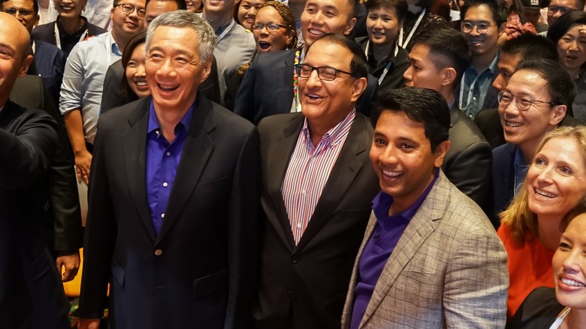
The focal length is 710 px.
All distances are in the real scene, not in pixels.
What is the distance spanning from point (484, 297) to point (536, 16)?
4.76 meters

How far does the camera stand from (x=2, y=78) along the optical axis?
6.46 ft

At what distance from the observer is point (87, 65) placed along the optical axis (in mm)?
3852

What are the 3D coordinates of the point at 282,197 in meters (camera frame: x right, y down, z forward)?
(-0.04, 0.11, 2.38)

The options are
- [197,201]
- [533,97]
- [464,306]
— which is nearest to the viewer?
[464,306]

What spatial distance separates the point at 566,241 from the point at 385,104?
567mm

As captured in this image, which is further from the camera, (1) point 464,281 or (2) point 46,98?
(2) point 46,98

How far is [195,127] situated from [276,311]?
67 centimetres

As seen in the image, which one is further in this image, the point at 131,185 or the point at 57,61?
the point at 57,61

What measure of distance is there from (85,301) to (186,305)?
39 centimetres

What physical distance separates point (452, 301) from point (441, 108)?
20.2 inches

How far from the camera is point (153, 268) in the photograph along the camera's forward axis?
7.44 ft

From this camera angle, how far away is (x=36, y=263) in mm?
2150

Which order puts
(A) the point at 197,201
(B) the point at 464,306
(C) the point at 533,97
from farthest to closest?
(C) the point at 533,97
(A) the point at 197,201
(B) the point at 464,306

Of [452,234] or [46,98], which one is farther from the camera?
[46,98]

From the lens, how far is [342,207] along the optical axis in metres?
2.24

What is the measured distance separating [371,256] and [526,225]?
0.60 meters

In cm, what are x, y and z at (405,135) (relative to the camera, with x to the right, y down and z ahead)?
(29, -8, 194)

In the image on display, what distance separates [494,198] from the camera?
9.72ft

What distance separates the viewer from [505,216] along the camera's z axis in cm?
248

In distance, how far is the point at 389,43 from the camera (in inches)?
156

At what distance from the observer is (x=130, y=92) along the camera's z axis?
338cm

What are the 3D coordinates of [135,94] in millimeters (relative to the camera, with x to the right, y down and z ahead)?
(-772, -339, 3367)
